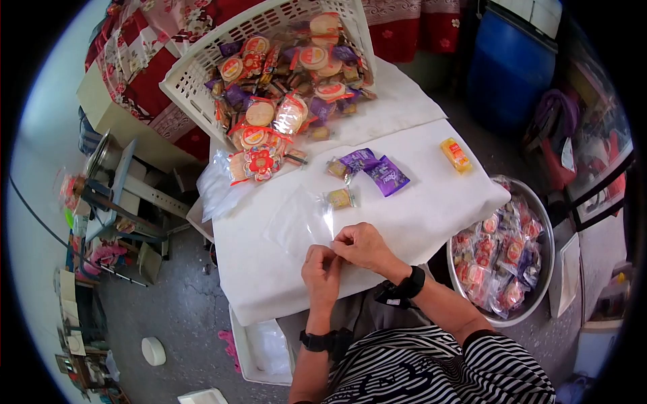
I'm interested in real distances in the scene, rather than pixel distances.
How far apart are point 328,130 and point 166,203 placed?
2.640 ft

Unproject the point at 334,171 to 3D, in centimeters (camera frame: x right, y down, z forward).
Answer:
(2.4, -9.4, 45.3)

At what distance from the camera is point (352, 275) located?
404 mm

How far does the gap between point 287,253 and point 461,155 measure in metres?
0.439

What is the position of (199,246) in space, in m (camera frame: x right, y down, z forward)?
(-0.716, 0.186, 1.041)

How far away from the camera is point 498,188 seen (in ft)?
1.168

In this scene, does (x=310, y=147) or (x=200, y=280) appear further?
(x=200, y=280)

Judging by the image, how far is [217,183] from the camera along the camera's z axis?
552 mm

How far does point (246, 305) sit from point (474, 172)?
602 millimetres

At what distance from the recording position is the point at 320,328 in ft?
1.097

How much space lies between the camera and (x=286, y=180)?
48.8 centimetres

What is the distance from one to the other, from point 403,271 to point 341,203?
0.610 ft

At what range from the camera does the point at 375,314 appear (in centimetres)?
46.8

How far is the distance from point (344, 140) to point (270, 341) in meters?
0.715

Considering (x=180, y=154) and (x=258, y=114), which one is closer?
(x=258, y=114)

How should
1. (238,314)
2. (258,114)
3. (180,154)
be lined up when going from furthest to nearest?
(180,154) → (258,114) → (238,314)

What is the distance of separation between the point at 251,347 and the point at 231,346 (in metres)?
0.267

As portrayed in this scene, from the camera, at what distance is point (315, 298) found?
0.344 metres

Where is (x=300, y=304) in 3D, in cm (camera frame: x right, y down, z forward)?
(-5.1, 20.1, 42.9)

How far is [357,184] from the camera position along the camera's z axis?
1.435 feet

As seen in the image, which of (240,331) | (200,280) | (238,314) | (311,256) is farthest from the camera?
(200,280)

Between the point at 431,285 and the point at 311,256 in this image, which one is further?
the point at 311,256

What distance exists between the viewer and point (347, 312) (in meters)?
0.482
